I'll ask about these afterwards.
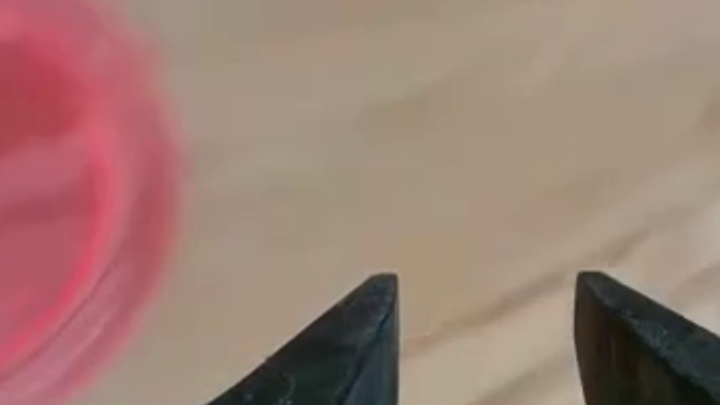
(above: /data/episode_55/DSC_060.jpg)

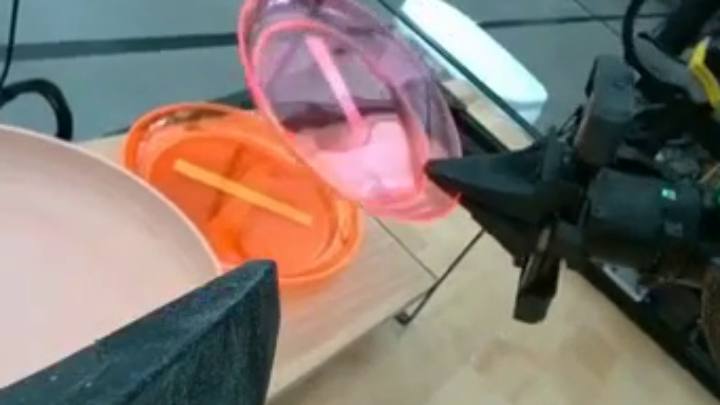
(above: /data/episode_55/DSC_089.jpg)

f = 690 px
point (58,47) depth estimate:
77.7 inches
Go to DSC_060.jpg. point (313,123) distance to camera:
9.8 inches
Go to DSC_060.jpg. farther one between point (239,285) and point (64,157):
point (239,285)
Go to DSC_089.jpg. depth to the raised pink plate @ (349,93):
15.3 inches
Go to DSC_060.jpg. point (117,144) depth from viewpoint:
8.6 inches
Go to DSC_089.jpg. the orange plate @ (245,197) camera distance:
17.8 inches
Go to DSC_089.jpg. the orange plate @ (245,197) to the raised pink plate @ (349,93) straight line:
4.3 inches
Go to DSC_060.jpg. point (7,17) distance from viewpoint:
7.6 inches
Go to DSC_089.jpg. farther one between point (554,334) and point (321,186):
point (554,334)
